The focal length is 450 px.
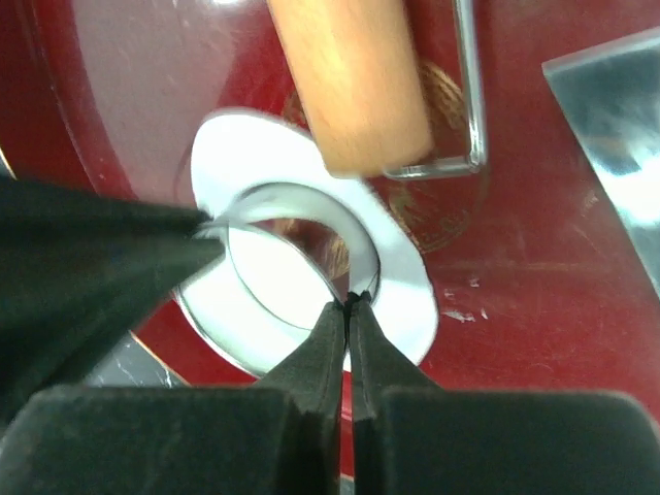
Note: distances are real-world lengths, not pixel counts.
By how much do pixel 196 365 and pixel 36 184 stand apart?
0.12m

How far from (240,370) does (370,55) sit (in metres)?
0.16

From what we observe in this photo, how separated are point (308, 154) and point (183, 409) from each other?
122 mm

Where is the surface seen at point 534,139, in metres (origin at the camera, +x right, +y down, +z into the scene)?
(0.054, -0.029, 0.116)

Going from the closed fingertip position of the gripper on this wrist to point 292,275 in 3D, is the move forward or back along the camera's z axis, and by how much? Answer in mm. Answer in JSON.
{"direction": "forward", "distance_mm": 21}

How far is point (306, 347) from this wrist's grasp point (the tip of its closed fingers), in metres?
0.05

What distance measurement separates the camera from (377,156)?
10.7cm

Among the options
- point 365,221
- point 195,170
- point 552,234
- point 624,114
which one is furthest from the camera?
point 195,170

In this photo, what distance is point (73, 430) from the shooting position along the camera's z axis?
0.03m

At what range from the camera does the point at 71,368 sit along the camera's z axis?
0.14 m

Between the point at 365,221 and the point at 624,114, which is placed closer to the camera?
the point at 624,114

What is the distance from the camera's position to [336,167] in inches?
4.48

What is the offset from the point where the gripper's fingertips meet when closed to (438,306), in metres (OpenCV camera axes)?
(0.039, 0.002, 0.010)

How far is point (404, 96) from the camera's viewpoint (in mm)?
104

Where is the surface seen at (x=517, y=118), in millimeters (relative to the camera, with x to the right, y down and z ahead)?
(49, -34, 115)

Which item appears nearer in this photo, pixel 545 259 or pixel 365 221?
pixel 545 259

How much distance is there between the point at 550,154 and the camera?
0.12 metres

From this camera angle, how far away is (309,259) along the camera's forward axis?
0.468 feet

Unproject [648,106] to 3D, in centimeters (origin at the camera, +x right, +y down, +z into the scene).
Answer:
(7.3, -3.3, 9.9)

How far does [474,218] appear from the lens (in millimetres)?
135

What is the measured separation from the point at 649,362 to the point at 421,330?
7.4 cm

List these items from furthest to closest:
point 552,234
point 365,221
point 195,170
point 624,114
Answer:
point 195,170
point 365,221
point 552,234
point 624,114

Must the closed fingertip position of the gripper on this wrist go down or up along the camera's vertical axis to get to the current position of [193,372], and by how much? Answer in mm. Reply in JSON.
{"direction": "down", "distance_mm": 40}

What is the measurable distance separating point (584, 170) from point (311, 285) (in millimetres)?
97

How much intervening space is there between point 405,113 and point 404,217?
4.7 cm

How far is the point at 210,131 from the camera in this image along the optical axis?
0.531 feet

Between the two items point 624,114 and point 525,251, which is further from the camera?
point 525,251
